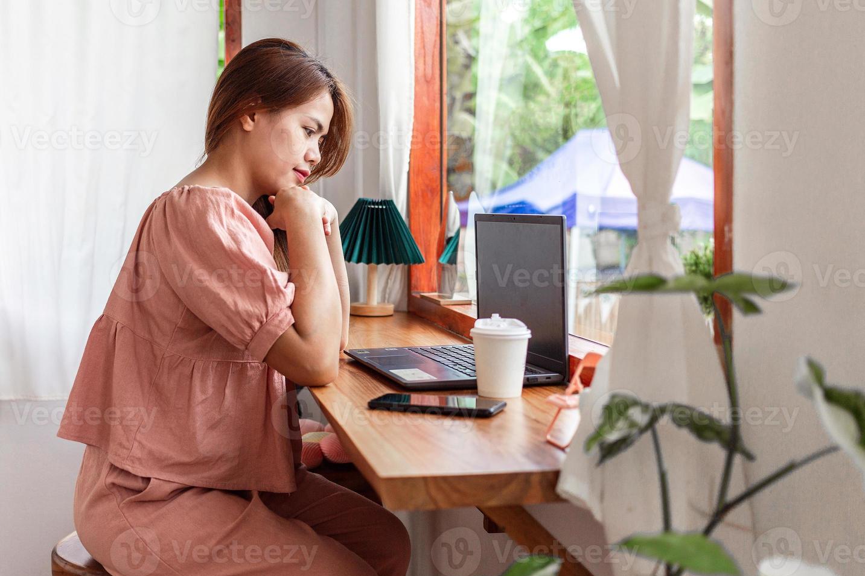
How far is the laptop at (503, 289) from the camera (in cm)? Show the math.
Opposite edges: (346, 352), (567, 352)
True size parallel to the image plane ≈ 36.4 cm
Size in the image = 567 - 346 = 221 px
Focal length ≈ 780 px
Depth = focal length · true size / size in the image = 780 · 36.4 / 221 = 128.5 cm
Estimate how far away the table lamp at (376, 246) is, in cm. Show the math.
Opposite edges: (373, 198), (388, 315)
True size parallel to the image plane ≈ 32.5 cm
Size in the image = √((388 - 373)² + (315 - 198)²) = 118 px
Depth = focal length · true size / size in the image = 780 · 32.5 / 118 = 214.8 cm
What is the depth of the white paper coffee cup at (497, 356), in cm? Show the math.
Opposite edges: (497, 314), (497, 399)
True size parallel to the image plane ≈ 11.8 cm
Size in the image = 399 - 314 = 85 px
Depth = focal length · true size / size in the image = 780 · 11.8 / 85 = 108.3 cm
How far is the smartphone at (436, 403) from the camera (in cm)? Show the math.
Opposite edges: (367, 403), (505, 407)
True size parallel to the image plane ≈ 18.1 cm
Size in the image = √((505 - 367)² + (407 - 403)²) = 138 px
Depth = focal length · true size / size in the image = 780 · 18.1 / 138 = 102.3 cm
